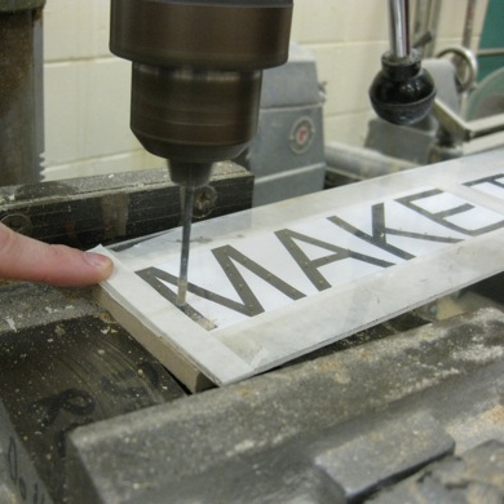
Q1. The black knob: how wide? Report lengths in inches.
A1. 1.5 inches

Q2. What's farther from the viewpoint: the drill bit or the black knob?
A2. the black knob

